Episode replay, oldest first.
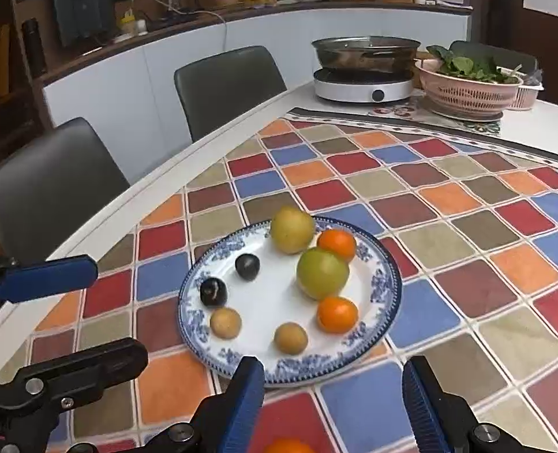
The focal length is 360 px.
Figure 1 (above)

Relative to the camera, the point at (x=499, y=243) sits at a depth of 35.4 centimeters.
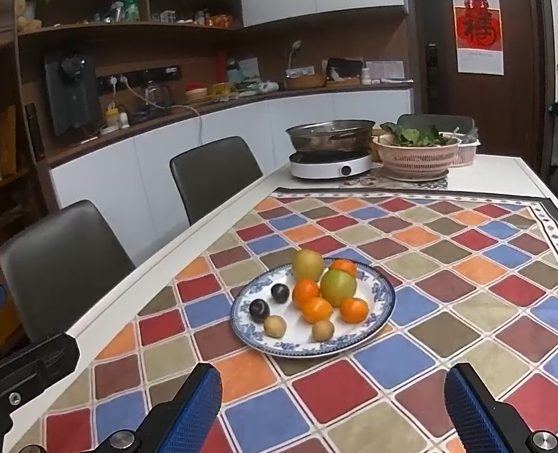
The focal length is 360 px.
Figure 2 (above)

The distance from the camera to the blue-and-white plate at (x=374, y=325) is 39.0 centimeters.
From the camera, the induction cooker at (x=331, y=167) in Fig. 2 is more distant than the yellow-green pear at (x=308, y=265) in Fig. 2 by 45.1 centimeters.
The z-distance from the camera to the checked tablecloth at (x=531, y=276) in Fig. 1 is 30.5 centimeters.
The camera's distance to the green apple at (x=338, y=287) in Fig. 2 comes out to 43.4 centimeters.
